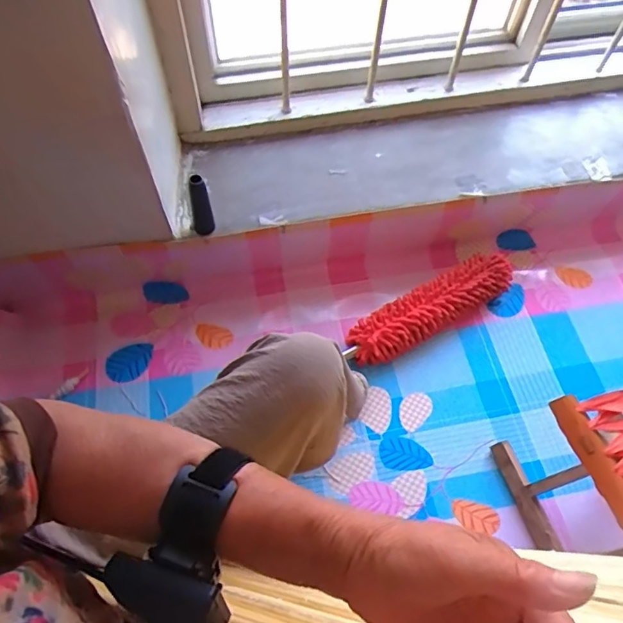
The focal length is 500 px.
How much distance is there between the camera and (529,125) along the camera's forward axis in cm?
99.7

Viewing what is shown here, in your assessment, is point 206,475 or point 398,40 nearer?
point 206,475

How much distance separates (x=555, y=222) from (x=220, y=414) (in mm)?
864

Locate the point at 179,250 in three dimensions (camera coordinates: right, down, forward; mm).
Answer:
(-237, -109, 901)

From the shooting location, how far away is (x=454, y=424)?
2.859 feet

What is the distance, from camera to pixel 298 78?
100.8 cm

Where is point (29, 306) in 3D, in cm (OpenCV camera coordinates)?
(-50.9, -0.9, 90.9)

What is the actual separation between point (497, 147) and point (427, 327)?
0.382 meters

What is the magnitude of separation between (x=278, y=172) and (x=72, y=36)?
46.9 cm

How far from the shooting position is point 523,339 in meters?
0.943

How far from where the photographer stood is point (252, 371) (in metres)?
0.458

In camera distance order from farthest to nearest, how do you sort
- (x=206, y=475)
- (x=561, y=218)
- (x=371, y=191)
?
(x=561, y=218), (x=371, y=191), (x=206, y=475)

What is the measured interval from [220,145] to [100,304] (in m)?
0.386

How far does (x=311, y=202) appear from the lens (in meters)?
0.919

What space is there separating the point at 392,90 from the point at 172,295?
58.8cm

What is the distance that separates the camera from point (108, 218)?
0.834m

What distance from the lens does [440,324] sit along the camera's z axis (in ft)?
3.008

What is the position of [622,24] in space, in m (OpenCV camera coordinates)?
(0.570, -0.527, 0.924)

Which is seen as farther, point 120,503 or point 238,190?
point 238,190

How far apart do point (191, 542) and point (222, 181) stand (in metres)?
0.761

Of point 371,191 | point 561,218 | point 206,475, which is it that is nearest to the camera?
point 206,475

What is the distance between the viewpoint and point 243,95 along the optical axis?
1052 millimetres
